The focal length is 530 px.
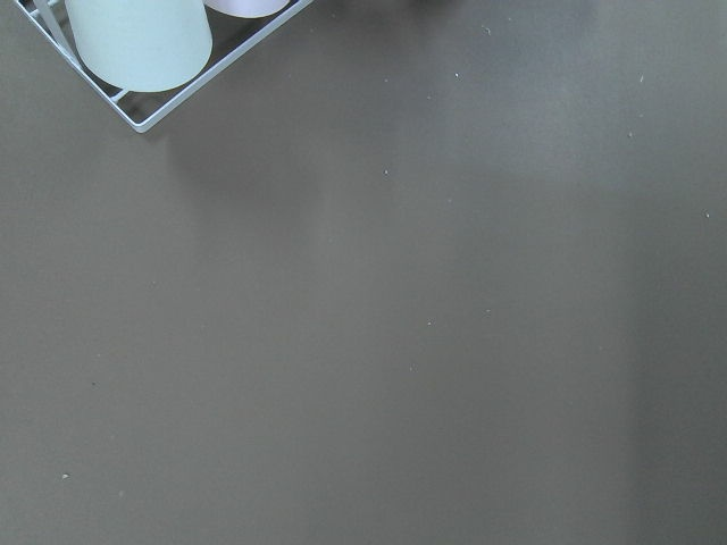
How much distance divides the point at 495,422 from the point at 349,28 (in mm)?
346

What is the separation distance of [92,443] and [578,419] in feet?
1.257

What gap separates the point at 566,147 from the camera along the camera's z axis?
18.86 inches

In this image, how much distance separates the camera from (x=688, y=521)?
1.576 ft

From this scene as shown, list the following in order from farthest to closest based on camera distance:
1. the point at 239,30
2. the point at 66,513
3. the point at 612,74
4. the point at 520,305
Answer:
the point at 612,74, the point at 520,305, the point at 239,30, the point at 66,513

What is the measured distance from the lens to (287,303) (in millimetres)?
399

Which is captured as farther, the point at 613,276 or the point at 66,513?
the point at 613,276

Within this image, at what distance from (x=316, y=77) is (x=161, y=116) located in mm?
122

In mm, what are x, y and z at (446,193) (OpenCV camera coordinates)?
(69, -69, 443)

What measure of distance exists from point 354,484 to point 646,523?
0.275m

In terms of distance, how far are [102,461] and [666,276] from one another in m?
0.498

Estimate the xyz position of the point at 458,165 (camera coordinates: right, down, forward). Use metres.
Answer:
(0.080, -0.094, 0.448)

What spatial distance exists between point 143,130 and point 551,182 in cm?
33.9

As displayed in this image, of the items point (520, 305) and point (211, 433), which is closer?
point (211, 433)

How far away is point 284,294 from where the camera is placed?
39.9 cm

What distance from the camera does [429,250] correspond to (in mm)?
434

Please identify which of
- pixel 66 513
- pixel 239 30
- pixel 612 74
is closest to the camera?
pixel 66 513

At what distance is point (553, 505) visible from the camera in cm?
44.4

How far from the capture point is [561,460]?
17.71 inches

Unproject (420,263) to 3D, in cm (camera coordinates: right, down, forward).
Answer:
(4.6, -1.0, 43.1)

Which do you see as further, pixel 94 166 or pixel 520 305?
pixel 520 305

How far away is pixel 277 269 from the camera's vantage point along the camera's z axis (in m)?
0.400

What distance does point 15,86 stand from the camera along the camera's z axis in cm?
36.2
